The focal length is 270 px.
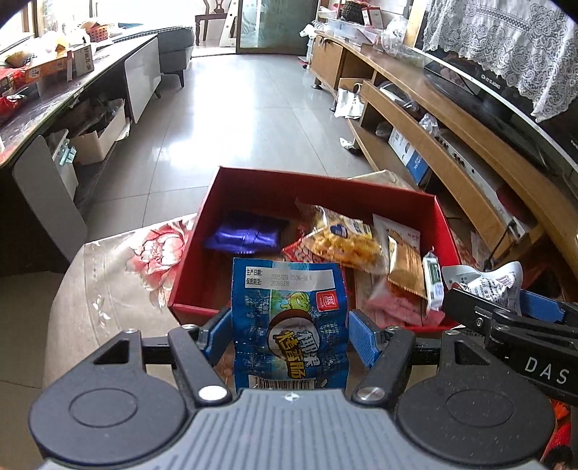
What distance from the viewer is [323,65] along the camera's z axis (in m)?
1.167

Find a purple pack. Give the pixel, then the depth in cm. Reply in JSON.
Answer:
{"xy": [246, 236], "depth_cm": 26.5}

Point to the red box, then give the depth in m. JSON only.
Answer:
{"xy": [202, 253], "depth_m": 0.253}

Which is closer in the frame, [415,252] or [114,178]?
[415,252]

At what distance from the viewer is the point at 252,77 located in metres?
1.453

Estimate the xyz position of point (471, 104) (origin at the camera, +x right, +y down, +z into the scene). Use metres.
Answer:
(0.496, -0.405, 0.537)

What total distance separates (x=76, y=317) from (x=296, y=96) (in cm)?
143.0

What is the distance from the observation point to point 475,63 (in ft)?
1.570

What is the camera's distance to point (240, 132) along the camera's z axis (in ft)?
3.240

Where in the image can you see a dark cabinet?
(54, 108)

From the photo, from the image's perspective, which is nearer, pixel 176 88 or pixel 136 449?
pixel 136 449

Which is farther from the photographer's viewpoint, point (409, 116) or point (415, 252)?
point (409, 116)

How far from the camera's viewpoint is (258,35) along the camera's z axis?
1.872 meters

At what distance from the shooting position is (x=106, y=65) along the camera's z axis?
492 mm

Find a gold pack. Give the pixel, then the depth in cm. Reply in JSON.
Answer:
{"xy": [405, 268], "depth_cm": 25.4}

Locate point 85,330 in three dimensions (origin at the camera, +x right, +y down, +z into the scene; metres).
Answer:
(-0.227, 0.087, 0.222)

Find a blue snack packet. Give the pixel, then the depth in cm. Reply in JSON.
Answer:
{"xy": [289, 318], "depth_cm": 14.0}

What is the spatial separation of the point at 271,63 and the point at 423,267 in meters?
2.118

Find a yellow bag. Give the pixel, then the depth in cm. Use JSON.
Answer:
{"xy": [343, 242], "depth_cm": 25.3}

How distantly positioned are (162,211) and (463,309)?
0.742 metres

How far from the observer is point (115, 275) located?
0.266 meters

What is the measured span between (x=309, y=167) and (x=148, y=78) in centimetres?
84.6

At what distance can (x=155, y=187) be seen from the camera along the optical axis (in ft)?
2.441
